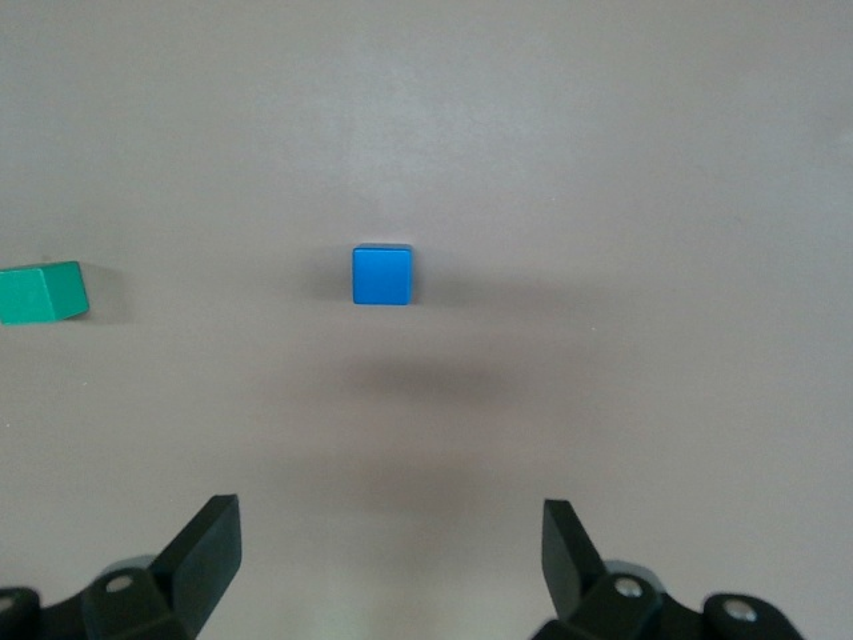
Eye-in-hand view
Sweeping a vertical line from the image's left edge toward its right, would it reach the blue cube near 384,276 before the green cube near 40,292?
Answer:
No.
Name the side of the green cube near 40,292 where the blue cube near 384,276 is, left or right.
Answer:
Right.
